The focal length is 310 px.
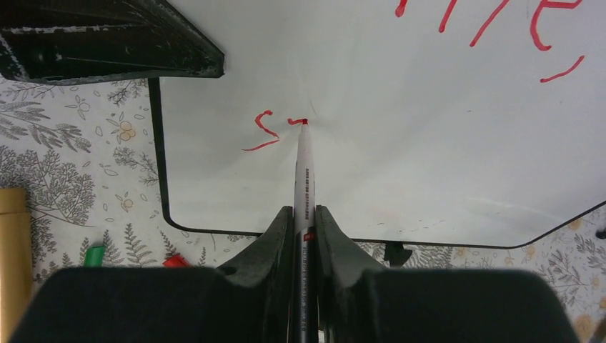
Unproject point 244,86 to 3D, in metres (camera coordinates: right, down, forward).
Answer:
(-0.033, -0.048, 0.167)

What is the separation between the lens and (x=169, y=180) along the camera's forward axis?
0.732ft

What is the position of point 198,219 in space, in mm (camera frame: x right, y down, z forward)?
(-93, 38, 267)

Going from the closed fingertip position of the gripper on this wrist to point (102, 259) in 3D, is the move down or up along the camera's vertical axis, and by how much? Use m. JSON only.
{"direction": "down", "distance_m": 0.059}

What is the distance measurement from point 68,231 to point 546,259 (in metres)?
0.574

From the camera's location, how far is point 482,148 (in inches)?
8.98

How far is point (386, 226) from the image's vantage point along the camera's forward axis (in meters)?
0.311

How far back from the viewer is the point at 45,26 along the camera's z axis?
0.122 meters

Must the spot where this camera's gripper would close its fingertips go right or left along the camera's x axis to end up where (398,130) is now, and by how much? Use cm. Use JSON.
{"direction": "right", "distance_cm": 6.2}

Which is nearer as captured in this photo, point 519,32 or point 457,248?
point 519,32

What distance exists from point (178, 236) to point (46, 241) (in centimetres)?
10.9

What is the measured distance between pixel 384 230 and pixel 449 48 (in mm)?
201

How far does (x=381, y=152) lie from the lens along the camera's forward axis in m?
0.221

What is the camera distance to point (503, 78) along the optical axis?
178 millimetres

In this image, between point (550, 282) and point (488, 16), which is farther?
point (550, 282)

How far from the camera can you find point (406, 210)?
0.291 metres

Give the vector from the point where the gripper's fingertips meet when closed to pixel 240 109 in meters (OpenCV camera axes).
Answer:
(-0.037, -0.056, 0.030)

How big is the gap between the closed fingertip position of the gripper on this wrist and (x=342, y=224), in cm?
15.8

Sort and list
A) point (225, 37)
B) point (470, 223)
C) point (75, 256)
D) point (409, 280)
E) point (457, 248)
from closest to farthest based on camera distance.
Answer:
point (409, 280) < point (225, 37) < point (75, 256) < point (470, 223) < point (457, 248)

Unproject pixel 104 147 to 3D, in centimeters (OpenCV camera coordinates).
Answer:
(-18.5, -2.5, 28.1)

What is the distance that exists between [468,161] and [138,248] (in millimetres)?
300

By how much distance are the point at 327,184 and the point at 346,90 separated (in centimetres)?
8.9

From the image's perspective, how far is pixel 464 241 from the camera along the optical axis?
0.357 metres

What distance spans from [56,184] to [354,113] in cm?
26.8

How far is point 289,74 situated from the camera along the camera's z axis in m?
0.164

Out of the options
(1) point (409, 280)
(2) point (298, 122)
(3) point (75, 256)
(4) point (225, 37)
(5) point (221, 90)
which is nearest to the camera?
(1) point (409, 280)
